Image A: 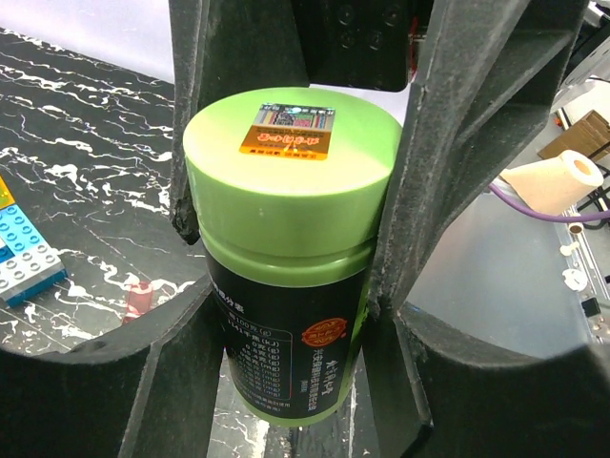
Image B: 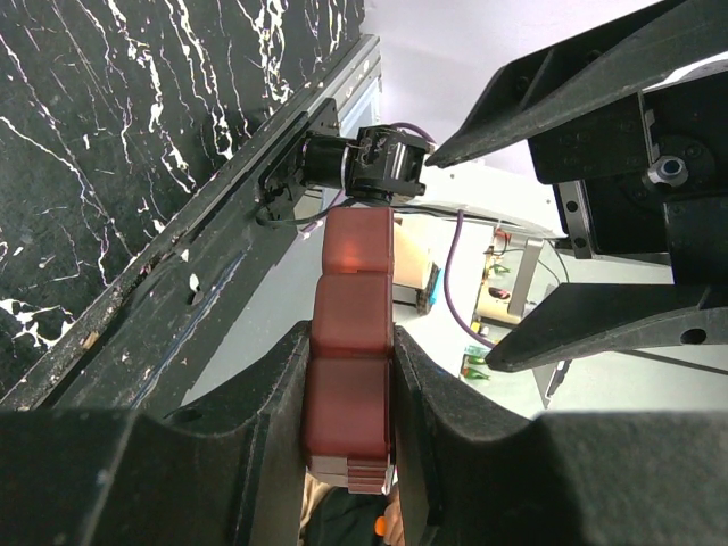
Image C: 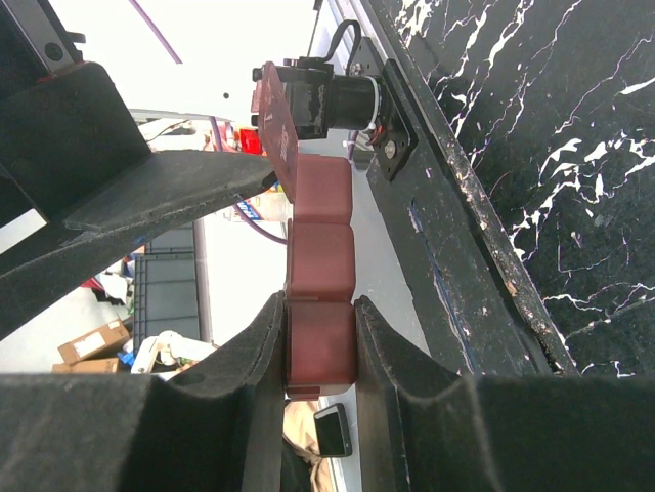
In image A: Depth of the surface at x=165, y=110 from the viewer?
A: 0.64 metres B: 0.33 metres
A
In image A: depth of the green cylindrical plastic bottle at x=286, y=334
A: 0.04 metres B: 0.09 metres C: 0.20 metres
B
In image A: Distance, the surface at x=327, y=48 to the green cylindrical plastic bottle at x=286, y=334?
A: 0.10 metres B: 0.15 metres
A
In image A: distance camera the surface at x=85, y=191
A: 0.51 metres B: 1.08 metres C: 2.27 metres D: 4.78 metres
A
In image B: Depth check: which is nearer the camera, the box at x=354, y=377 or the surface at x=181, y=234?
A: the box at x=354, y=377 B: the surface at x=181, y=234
A
